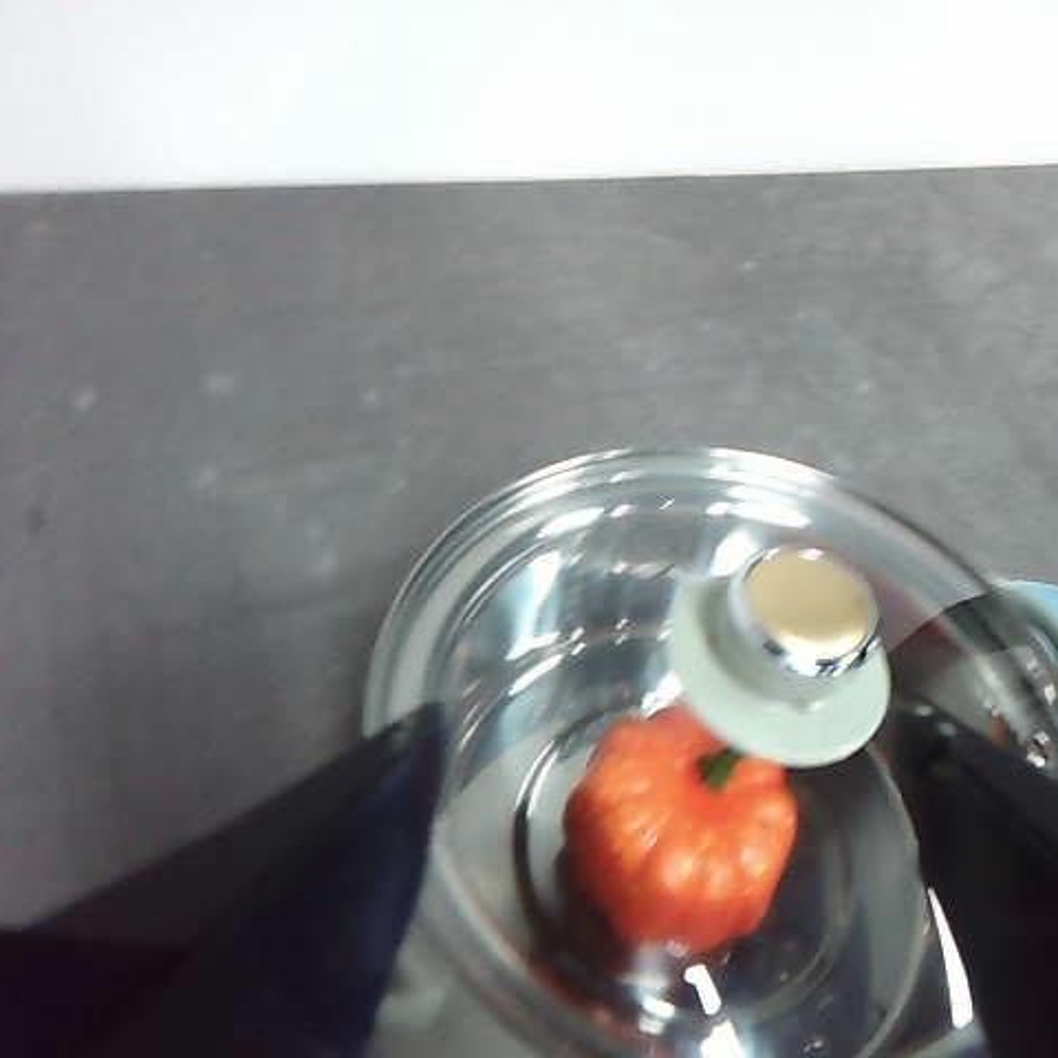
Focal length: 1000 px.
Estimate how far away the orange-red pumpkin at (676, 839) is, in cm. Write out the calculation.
Physical size ≈ 7.5 cm
Opposite edges: (581, 781), (773, 899)
Size in pixels = √((773 − 581)² + (899 − 781)²) = 225 px
Distance from the camera = focal length × physical size ÷ size in pixels = 1000 × 7.5 ÷ 225 = 33.3 cm
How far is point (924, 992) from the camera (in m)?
0.333
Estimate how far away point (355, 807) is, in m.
0.100
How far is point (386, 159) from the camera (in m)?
0.733
